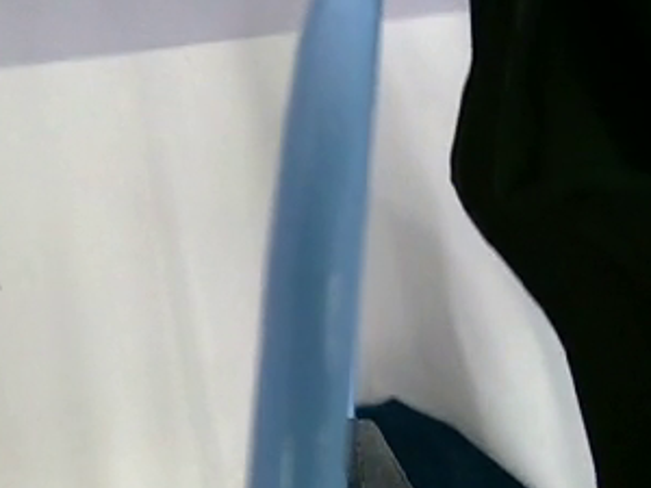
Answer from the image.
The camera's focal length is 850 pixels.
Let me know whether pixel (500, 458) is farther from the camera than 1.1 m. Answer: no
